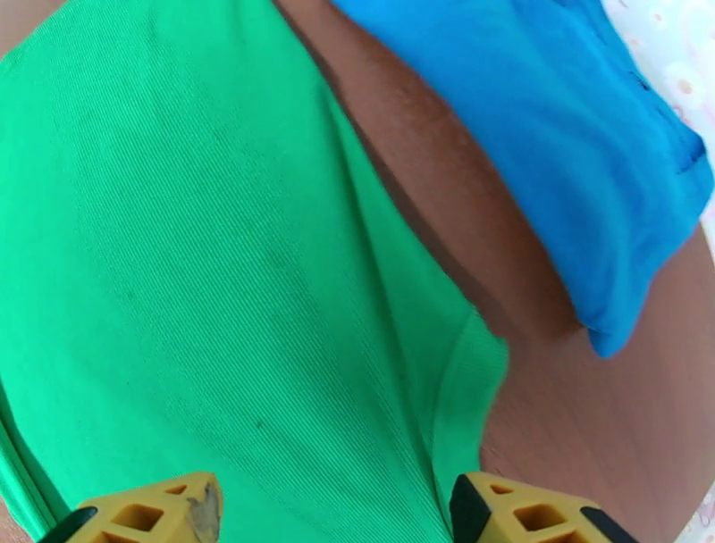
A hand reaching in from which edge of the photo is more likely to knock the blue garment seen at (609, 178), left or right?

right

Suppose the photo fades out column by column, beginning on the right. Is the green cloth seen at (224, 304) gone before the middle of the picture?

no

